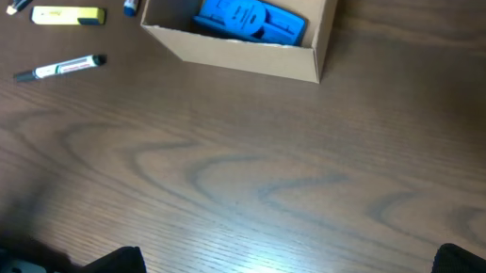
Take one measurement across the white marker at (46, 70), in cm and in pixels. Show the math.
Physical size ~ 13.8 cm
Endpoints: (15, 77), (104, 58)
Size in the image = sqrt((104 - 15)**2 + (77 - 58)**2) = 91 px
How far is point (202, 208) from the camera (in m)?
0.394
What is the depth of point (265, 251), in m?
0.377
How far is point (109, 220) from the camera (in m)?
0.411
